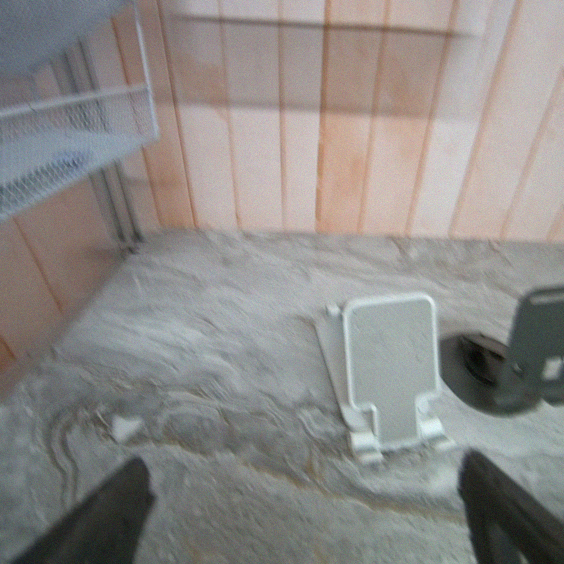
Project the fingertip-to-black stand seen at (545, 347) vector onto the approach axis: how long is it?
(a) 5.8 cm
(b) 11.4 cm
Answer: (b) 11.4 cm
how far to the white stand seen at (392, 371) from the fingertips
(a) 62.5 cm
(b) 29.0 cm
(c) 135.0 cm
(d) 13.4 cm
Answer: (d) 13.4 cm
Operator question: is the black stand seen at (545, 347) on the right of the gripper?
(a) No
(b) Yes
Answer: (b) Yes
